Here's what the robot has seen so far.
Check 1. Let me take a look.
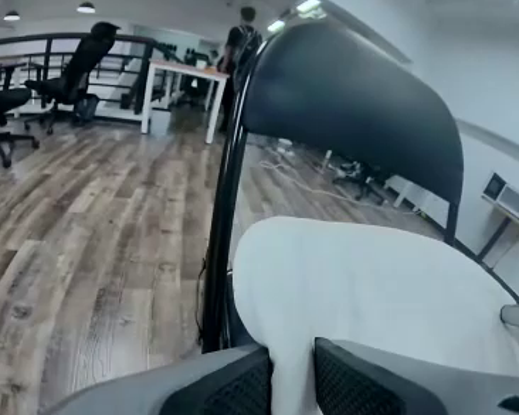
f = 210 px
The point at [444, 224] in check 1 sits 7 feet from the camera.
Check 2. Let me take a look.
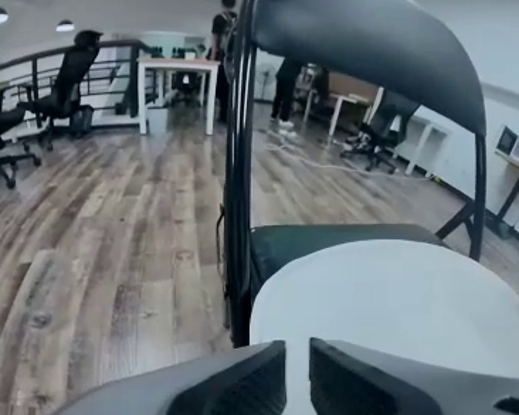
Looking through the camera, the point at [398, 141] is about 6 feet away.
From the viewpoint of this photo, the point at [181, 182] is 4 feet away.
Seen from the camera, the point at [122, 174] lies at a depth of 4 feet.
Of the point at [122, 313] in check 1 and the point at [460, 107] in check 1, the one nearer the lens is the point at [122, 313] in check 1.
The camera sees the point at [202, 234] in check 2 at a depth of 3 feet.
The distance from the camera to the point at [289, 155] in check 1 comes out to 10 feet.
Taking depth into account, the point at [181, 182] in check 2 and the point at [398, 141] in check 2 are 7 feet apart.
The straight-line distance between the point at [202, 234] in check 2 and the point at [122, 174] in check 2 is 3 feet.
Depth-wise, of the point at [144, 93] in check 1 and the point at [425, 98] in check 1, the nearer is the point at [425, 98] in check 1.
